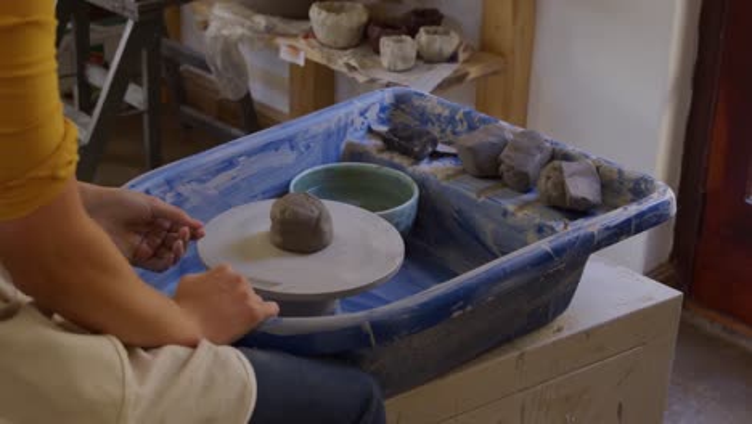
Input: how far away is the lump of gray clay located at [571, 185] from the camera in this shot
Report lengths in m.
Output: approximately 2.28 m
Input: From the camera, how far is the pottery wheel (m)?
Output: approximately 2.17 m
Input: How far back from the lens is the unfired clay piece located at [301, 224] (m)?
Output: approximately 2.19 m
Input: does the green ceramic bowl sit closer to the lens than point [682, 69] does
Output: yep
Input: how far away is the blue plastic splash tub from the camera in this shot
Report lengths in m.
Output: approximately 2.44 m
Input: How far does point [269, 341] lie from the point of view of this shot (m)?
Output: approximately 1.93 m
